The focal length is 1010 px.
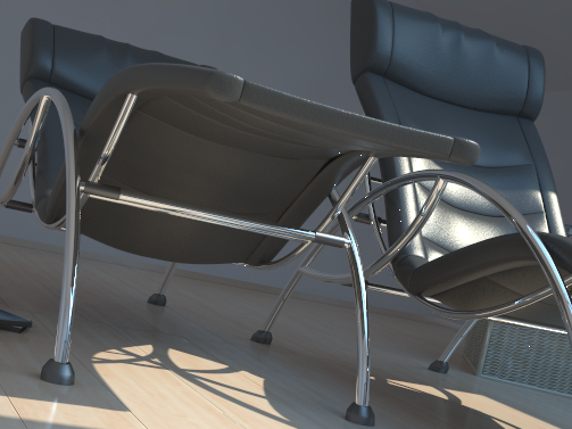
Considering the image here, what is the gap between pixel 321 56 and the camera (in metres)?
5.93

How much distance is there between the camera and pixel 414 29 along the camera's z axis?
3.43 metres

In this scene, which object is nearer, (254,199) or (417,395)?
(254,199)

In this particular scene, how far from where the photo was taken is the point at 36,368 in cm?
224

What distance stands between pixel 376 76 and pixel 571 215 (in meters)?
2.59

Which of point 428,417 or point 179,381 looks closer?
point 179,381

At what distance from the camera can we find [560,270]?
2.50 m

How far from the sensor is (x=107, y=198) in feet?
8.28

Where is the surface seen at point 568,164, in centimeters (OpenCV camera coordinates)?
(157, -28, 569)

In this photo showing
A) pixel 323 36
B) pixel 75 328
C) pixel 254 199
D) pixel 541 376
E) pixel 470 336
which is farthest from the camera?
pixel 323 36

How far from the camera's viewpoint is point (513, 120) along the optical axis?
3.60m

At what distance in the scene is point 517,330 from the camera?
13.2ft

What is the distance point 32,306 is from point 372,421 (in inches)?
50.2

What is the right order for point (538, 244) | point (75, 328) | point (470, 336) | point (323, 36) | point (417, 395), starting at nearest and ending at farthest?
point (538, 244) < point (75, 328) < point (417, 395) < point (470, 336) < point (323, 36)

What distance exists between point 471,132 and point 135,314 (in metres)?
1.33

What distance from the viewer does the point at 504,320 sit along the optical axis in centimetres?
260

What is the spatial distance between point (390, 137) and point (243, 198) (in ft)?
2.52

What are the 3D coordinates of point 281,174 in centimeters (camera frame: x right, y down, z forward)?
(-1, -10, 266)

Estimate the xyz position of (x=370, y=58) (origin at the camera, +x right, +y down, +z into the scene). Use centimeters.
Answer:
(27, -51, 334)

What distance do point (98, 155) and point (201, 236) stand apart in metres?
0.43

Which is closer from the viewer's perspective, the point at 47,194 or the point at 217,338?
the point at 47,194

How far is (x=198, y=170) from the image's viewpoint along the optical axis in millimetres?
2590

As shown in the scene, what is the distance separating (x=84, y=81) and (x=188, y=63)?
443 millimetres
